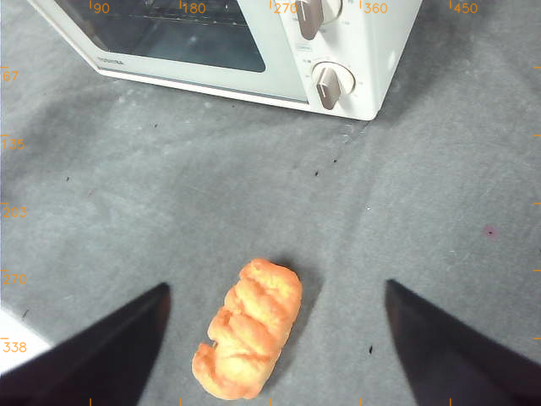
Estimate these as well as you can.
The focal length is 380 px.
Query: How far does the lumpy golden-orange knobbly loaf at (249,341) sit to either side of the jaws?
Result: It's 2.1 centimetres to the left.
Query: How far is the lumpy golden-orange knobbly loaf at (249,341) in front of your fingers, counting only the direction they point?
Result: 12.3 centimetres ahead.
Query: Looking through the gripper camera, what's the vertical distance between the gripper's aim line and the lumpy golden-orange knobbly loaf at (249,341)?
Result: 12.7 centimetres down in the tool frame.
